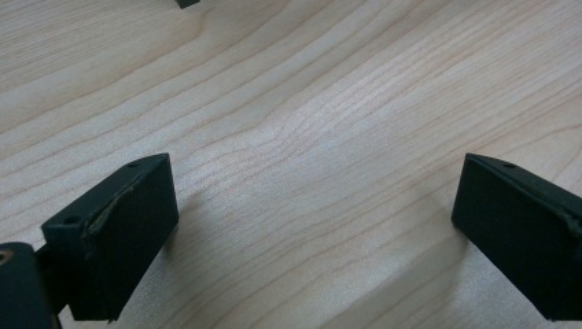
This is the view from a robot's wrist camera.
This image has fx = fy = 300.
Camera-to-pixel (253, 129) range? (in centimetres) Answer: 14.1 centimeters.
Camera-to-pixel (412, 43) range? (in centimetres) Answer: 16.6 centimeters.
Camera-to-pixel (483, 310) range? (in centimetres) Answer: 11.3 centimeters.
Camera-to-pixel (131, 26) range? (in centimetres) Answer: 16.8 centimeters.
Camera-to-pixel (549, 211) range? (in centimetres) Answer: 6.6 centimeters.
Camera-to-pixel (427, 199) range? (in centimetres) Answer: 13.0 centimeters.
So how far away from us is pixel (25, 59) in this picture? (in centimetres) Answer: 15.6 centimeters.
